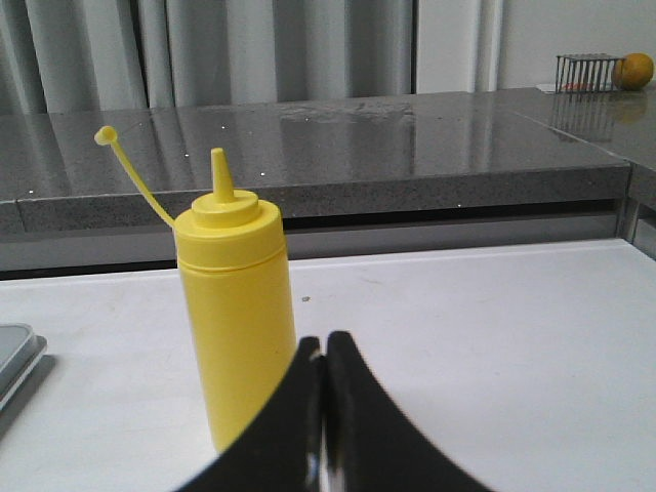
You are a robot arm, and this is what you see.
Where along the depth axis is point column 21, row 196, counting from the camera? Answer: 572 millimeters.
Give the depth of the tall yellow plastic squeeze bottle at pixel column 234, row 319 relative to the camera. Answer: 294 millimeters.
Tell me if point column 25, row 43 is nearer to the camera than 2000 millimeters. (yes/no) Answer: Yes.
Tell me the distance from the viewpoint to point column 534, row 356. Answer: 415 millimeters.
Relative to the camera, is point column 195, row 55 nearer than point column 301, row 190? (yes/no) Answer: No.
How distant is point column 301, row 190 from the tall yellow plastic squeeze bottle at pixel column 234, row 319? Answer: 301 millimeters.
